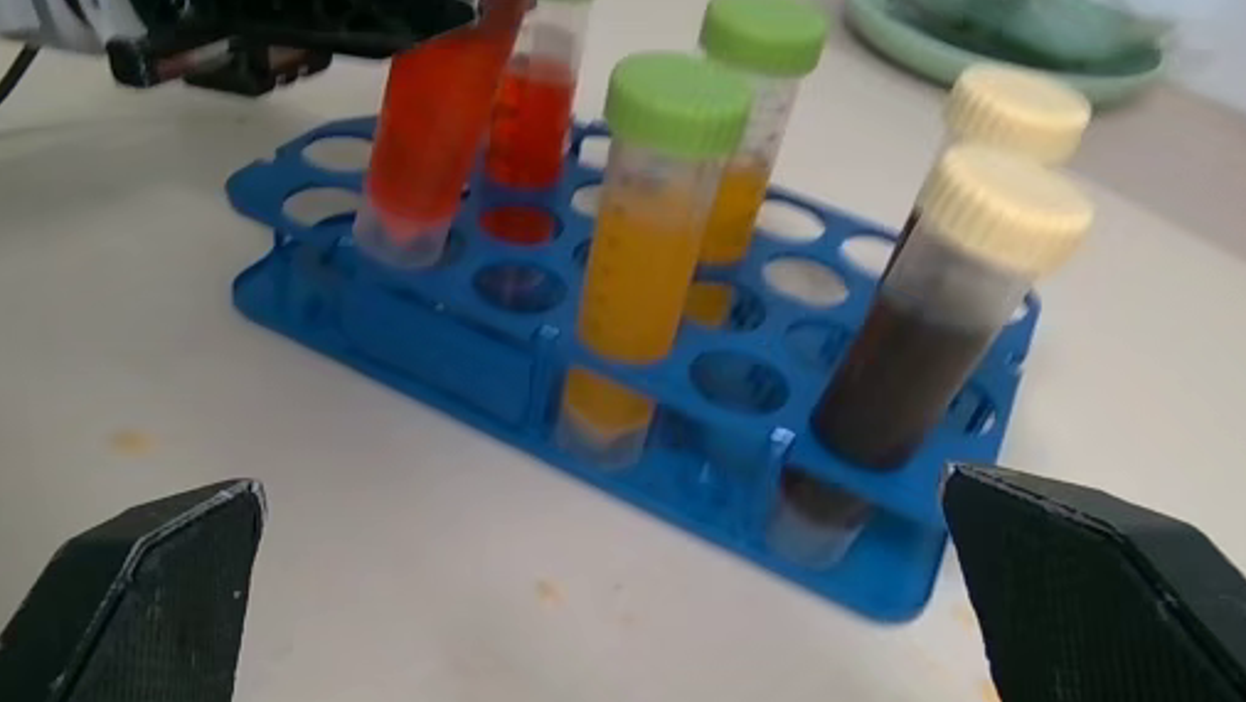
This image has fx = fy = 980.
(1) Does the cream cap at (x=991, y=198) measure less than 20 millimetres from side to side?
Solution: no
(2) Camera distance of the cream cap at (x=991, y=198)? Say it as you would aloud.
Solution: two hundred two millimetres
